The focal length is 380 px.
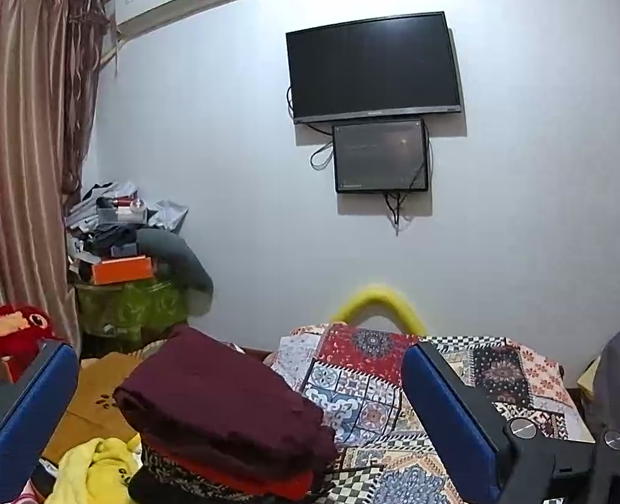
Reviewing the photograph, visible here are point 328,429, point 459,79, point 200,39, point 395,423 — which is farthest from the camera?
point 200,39

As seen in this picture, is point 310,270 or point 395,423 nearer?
point 395,423

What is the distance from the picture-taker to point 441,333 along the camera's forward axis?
1610 mm

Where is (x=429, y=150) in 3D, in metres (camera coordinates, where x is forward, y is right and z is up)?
(1.495, 0.502, 0.407)

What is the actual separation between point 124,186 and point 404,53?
5.112 ft

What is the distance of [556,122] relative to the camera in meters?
1.295

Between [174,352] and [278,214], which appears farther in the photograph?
[278,214]

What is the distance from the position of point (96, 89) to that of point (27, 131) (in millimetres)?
643

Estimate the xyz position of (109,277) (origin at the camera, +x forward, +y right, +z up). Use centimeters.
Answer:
(150.0, -86.1, -11.8)

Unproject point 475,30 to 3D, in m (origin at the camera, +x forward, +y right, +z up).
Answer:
(1.322, 0.747, 0.904)

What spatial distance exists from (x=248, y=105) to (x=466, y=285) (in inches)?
49.93

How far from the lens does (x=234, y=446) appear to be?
39.6 cm

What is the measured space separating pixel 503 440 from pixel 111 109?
240.2cm

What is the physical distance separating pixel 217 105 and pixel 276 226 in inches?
26.05

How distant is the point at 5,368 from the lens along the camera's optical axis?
0.877m

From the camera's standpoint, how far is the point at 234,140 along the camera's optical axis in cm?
175.7

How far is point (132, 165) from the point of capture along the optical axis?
1973 millimetres

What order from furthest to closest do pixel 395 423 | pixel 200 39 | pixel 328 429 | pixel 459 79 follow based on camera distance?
pixel 200 39, pixel 459 79, pixel 395 423, pixel 328 429

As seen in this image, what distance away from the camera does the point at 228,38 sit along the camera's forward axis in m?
1.653

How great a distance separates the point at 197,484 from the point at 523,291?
58.37 inches

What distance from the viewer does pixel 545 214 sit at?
138.0 centimetres

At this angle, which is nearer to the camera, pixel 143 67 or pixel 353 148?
pixel 353 148

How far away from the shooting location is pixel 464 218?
4.918 feet
